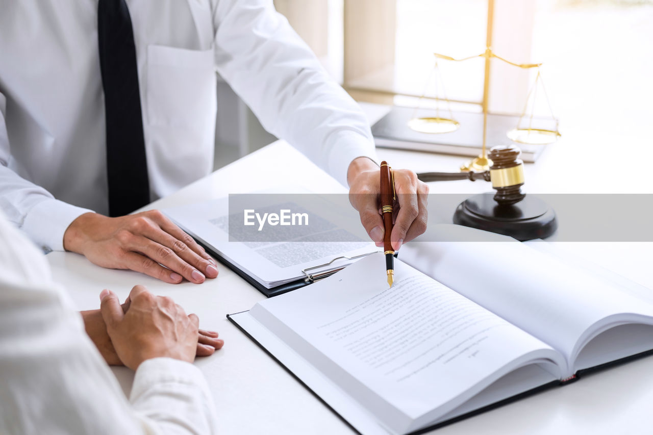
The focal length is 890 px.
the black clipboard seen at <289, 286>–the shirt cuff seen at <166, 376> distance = 22.1 centimeters
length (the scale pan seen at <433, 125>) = 7.7 centimeters
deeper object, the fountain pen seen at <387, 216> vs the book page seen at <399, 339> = the fountain pen
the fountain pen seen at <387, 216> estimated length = 13.8 centimeters
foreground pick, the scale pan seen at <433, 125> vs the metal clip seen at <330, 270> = the metal clip
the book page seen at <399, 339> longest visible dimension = 28.7 centimeters
